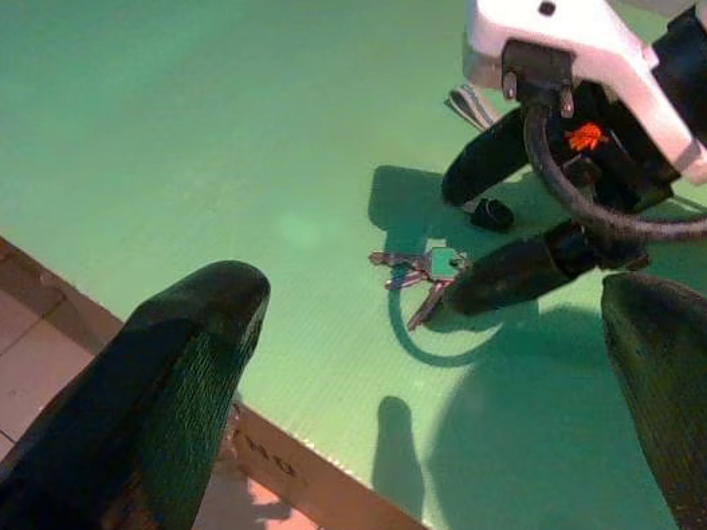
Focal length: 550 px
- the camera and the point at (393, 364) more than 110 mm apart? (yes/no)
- yes
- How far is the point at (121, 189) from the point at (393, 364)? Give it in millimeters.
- 168 mm
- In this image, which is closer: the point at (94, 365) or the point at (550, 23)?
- the point at (94, 365)
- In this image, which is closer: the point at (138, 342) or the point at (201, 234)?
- the point at (138, 342)
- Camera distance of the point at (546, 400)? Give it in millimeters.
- 233 mm
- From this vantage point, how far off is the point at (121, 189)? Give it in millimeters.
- 289 mm
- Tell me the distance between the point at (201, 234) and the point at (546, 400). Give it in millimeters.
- 180 mm
